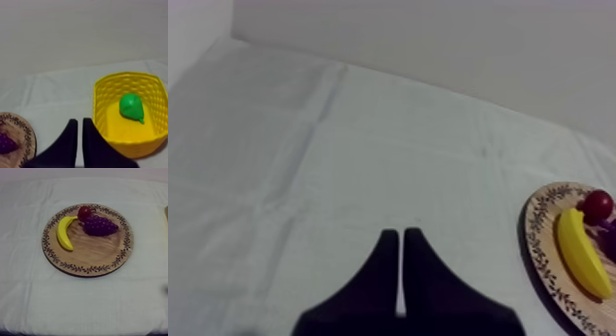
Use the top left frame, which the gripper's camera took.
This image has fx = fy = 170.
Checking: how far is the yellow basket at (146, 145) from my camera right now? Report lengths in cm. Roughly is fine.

31 centimetres.

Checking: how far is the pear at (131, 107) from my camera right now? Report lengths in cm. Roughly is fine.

44 centimetres.

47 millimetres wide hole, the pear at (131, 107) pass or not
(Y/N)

N.

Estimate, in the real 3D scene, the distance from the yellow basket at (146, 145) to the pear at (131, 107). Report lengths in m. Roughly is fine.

0.14 metres.

